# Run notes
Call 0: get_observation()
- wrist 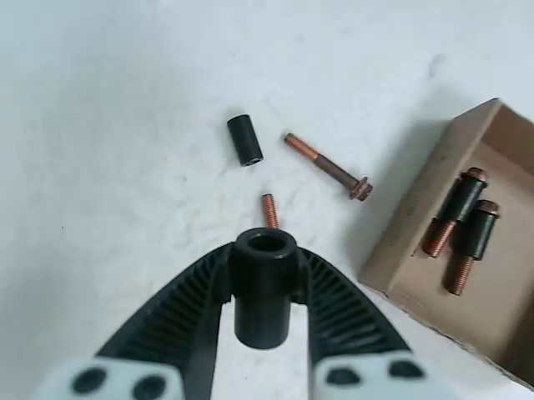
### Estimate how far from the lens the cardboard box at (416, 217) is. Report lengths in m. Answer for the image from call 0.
0.249 metres or so.

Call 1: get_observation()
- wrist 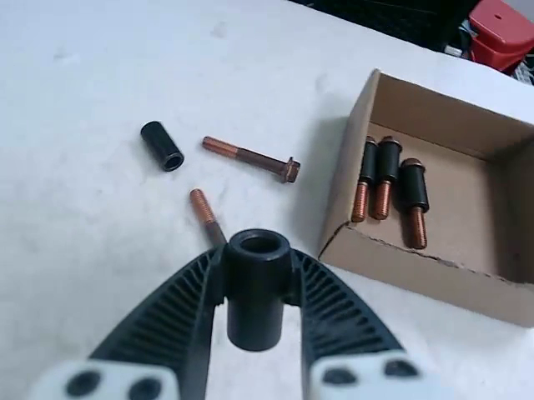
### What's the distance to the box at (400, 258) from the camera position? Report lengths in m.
0.215 metres.

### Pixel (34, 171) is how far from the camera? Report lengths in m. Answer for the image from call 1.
It's roughly 0.246 metres from the lens.

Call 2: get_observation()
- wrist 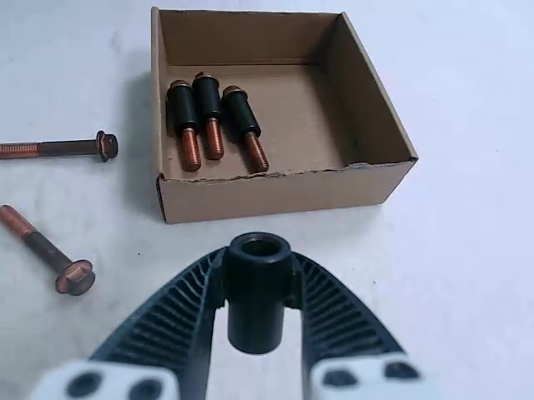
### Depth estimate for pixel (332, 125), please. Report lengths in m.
I'd estimate 0.296 metres.

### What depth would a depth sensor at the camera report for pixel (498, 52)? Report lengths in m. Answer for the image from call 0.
Maybe 0.305 metres.

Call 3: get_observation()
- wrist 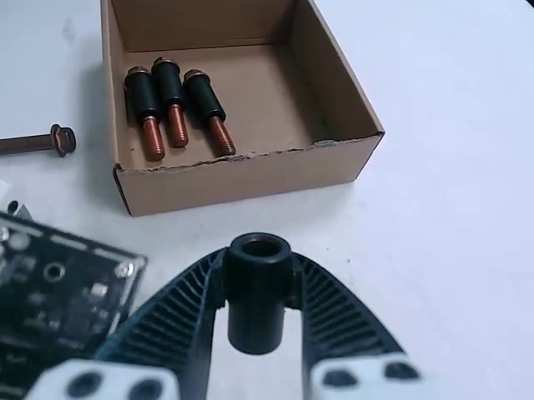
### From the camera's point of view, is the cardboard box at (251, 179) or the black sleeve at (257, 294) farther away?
The cardboard box is farther.

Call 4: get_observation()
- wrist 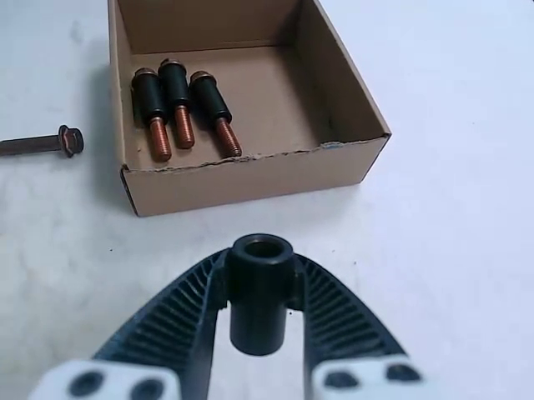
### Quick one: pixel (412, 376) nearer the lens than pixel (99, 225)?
yes

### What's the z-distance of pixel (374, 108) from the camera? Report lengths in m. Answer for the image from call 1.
Roughly 0.317 metres.

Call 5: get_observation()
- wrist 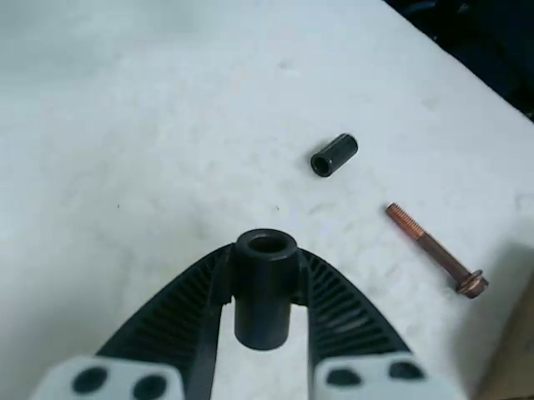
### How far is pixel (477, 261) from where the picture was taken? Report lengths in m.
0.259 metres from the camera.

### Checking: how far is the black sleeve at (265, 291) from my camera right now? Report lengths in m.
It's roughly 0.121 metres from the lens.

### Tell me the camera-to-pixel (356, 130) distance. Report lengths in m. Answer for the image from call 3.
Around 0.245 metres.

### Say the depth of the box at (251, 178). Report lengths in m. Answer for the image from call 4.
The camera is 0.216 metres from the box at (251, 178).

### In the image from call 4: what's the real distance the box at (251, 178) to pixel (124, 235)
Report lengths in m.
Around 0.080 metres, point to point.

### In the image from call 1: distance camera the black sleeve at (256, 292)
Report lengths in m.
Maybe 0.123 metres.

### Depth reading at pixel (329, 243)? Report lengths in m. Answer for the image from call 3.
It's about 0.233 metres away.

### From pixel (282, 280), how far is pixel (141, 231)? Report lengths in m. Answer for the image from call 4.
Around 0.129 metres.

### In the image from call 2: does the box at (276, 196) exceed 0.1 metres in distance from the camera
yes

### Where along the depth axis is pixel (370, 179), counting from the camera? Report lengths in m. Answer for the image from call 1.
The depth is 0.273 metres.

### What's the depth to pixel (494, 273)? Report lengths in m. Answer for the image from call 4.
Roughly 0.236 metres.

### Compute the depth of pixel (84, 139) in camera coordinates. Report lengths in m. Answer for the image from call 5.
0.212 metres from the camera.

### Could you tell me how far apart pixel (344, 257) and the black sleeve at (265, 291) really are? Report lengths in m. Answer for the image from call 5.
Looks like 0.113 metres.

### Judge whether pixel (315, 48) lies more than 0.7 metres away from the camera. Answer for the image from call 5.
no

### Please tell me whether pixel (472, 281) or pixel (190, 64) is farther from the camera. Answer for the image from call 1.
Probably pixel (190, 64).

